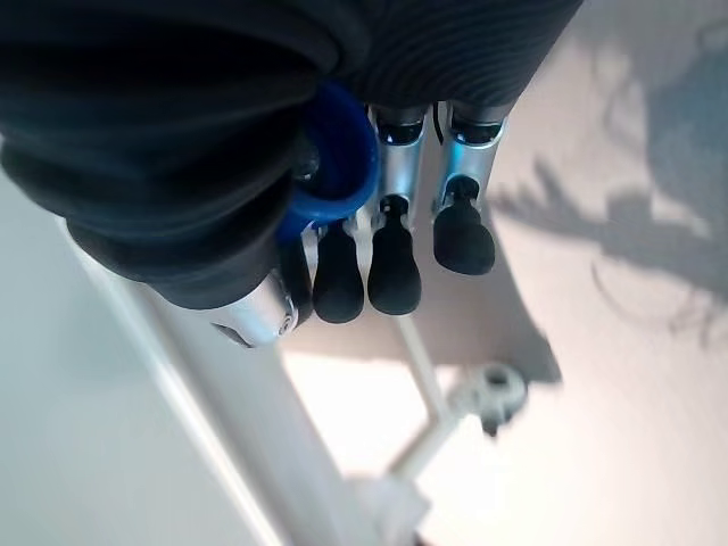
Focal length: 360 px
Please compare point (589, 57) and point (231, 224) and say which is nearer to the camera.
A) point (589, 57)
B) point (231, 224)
B)
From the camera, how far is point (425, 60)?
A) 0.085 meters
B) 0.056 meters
A)
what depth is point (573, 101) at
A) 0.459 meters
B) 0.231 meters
A)
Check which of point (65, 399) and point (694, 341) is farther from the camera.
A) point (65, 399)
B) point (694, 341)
B)
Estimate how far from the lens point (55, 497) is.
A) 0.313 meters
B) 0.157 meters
B)
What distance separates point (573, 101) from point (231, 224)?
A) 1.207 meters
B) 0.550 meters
B)
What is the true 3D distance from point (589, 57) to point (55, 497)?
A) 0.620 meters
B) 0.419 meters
A)
